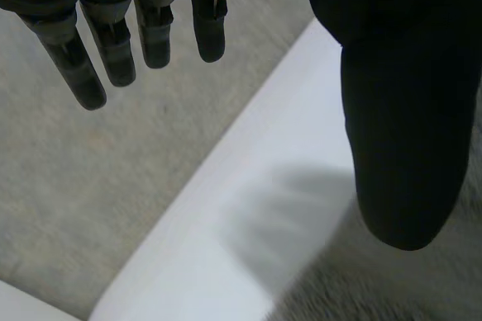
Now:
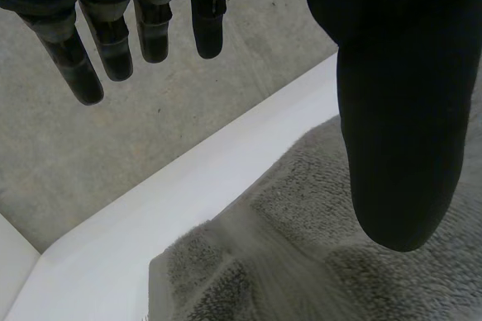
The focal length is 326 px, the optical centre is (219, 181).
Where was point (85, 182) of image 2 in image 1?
[108, 223]
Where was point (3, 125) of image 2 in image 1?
out of view
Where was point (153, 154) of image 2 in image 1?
[176, 164]
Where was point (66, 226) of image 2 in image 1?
[104, 280]
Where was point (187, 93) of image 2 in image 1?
[191, 78]
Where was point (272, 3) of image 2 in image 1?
out of view
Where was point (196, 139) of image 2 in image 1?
[220, 129]
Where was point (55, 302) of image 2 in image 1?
out of view
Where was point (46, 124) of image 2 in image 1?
[40, 170]
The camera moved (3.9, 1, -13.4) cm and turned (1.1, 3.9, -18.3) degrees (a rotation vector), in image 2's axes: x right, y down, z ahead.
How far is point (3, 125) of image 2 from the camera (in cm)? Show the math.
Same point in image 1: out of view, so can't triangulate
Depth by eye ≈ 57.8 cm
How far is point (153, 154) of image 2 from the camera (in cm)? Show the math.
Same point in image 1: (176, 164)
Lens distortion: small
With the camera's turn undone = (176, 164) rotated by (-1.1, -3.9, 18.3) degrees = (160, 154)
Disparity in x = 160 − 153 = 7 px, too small to triangulate
Depth by eye ≈ 66.0 cm
